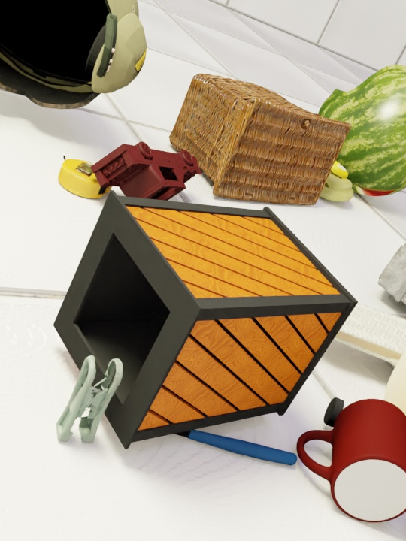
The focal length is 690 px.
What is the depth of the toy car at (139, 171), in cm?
89.9
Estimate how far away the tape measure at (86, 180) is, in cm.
86.4
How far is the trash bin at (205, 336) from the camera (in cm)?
58.7
